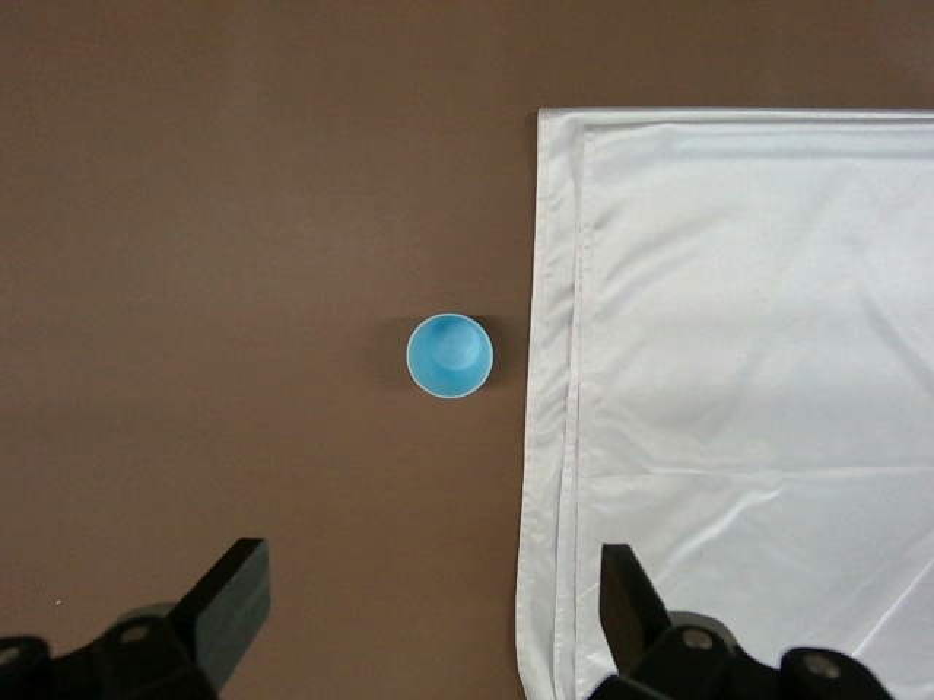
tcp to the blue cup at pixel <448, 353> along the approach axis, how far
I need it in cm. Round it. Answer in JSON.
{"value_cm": 42}
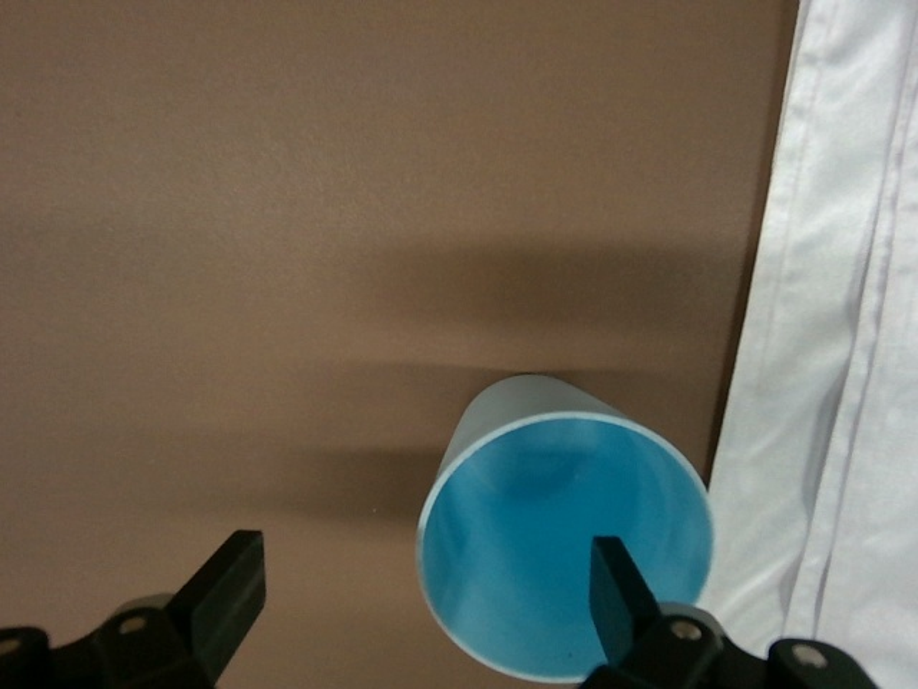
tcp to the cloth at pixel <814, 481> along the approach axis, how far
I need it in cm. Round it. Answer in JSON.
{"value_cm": 6}
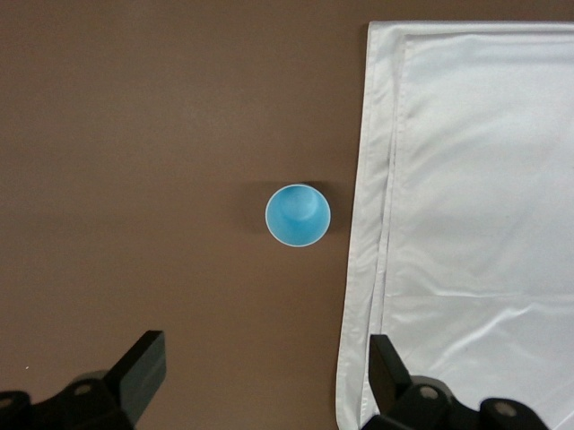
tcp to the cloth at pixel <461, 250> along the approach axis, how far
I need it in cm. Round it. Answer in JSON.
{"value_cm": 33}
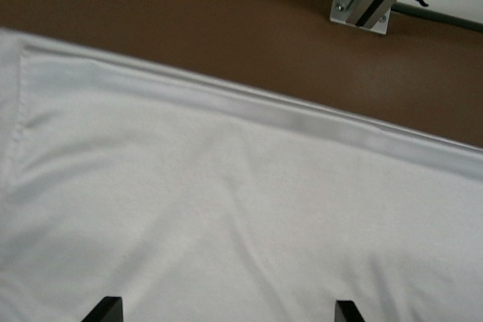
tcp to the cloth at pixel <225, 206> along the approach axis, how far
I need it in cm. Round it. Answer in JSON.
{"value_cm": 29}
